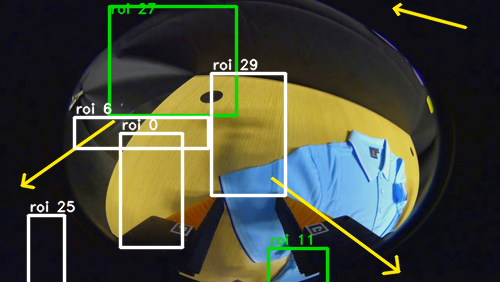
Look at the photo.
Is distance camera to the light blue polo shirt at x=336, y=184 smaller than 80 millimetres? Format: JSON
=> {"result": false}
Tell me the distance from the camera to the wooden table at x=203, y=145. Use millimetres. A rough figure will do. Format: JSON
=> {"result_mm": 188}
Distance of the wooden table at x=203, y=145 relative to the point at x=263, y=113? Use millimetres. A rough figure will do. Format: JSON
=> {"result_mm": 129}
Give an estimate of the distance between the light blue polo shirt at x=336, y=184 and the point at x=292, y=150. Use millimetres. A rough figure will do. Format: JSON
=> {"result_mm": 92}
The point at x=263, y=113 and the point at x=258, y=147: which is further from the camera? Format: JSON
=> {"result": "point at x=263, y=113"}
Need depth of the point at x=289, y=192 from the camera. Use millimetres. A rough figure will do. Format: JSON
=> {"result_mm": 147}
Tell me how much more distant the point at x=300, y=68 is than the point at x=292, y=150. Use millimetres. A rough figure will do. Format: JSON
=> {"result_mm": 53}
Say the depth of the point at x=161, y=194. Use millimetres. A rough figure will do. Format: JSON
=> {"result_mm": 132}
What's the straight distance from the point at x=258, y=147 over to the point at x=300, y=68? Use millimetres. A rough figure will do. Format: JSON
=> {"result_mm": 248}
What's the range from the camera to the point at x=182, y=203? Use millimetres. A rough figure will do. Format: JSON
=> {"result_mm": 131}
